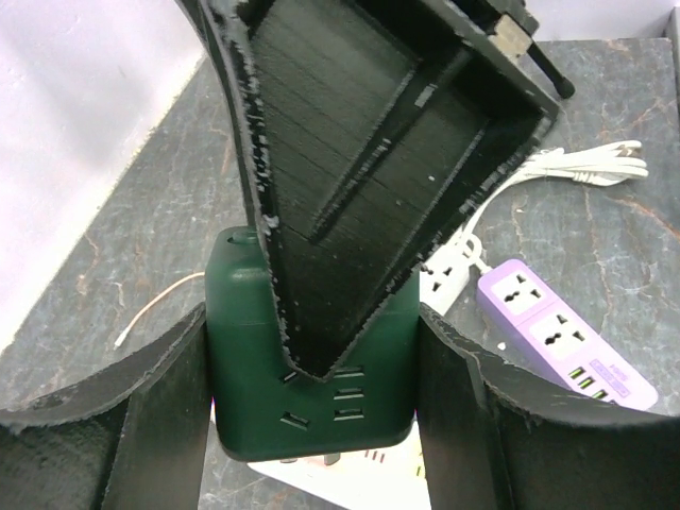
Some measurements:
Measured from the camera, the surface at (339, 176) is 0.105m away.
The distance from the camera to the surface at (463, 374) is 0.093m.
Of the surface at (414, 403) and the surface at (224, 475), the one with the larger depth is the surface at (224, 475).
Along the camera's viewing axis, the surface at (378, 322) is 0.116m out.
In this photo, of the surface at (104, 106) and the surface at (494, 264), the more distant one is the surface at (104, 106).
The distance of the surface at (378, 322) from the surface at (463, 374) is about 0.029m.
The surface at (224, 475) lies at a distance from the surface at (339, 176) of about 0.386m.
